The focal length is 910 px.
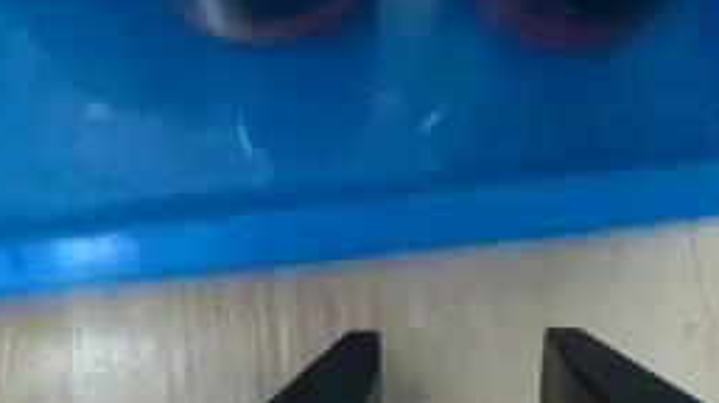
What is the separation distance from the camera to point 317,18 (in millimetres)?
123

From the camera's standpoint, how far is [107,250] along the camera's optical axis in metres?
0.069

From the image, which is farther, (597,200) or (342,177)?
(342,177)

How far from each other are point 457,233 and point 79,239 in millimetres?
29

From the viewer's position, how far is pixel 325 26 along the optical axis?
0.415ft

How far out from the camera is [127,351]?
0.125 meters

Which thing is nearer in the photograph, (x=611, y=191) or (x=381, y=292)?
(x=611, y=191)

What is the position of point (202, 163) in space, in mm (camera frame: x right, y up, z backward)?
(-22, 5, -129)

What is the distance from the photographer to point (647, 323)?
12.6 cm

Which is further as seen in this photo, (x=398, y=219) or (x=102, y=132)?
(x=102, y=132)

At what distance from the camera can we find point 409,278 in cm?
12.7

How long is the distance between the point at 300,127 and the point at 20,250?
6.5cm

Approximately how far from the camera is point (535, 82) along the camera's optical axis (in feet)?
0.429

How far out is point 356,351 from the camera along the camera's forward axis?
0.323 feet

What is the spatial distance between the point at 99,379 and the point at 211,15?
0.051 m

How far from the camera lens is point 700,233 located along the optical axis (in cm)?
12.8

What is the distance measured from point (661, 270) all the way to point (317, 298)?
0.161ft

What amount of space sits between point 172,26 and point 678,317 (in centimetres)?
8.3

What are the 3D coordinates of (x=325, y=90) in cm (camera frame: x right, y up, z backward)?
(-0.5, 1.6, -13.1)

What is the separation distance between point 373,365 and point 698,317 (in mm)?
56

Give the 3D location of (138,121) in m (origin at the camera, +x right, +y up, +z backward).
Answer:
(-0.031, 0.011, -0.130)
